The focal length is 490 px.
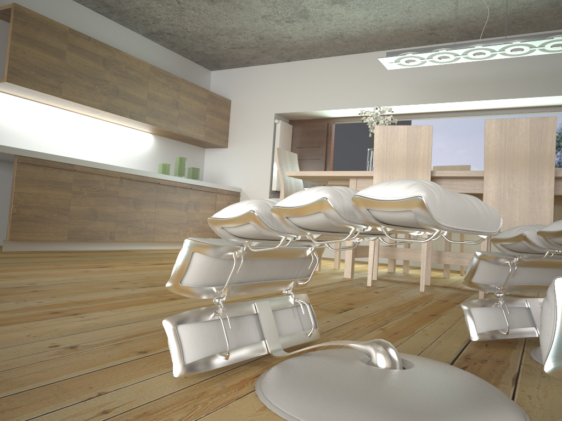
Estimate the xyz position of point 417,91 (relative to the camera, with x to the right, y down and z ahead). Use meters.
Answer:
(1.52, -1.17, 5.41)

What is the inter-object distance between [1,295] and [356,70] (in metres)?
4.77

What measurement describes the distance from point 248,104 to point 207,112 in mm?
615

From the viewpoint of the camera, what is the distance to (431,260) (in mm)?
3357

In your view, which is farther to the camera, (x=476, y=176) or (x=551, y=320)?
(x=476, y=176)

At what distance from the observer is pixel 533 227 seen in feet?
4.80

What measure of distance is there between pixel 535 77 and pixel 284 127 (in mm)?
2930

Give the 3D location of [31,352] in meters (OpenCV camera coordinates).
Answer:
(-0.59, 0.37, 1.15)

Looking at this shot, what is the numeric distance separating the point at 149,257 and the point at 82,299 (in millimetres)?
2166

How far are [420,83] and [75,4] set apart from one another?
3713 mm

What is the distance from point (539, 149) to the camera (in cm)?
262

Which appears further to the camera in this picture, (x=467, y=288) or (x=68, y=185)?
(x=68, y=185)

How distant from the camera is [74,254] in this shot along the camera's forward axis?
394cm

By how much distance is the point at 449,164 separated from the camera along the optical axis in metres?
5.60

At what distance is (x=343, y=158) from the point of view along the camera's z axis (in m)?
6.24

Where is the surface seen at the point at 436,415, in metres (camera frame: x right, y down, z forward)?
(0.26, 0.37, 0.82)

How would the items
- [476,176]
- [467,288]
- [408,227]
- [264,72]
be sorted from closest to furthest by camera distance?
[408,227] < [476,176] < [467,288] < [264,72]

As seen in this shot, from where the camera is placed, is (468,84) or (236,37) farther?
(236,37)

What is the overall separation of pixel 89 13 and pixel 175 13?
896mm

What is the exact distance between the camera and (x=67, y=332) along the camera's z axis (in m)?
1.37

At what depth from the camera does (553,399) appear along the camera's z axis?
106cm

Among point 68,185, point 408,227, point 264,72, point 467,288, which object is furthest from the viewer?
point 264,72

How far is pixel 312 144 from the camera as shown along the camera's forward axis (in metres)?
6.40
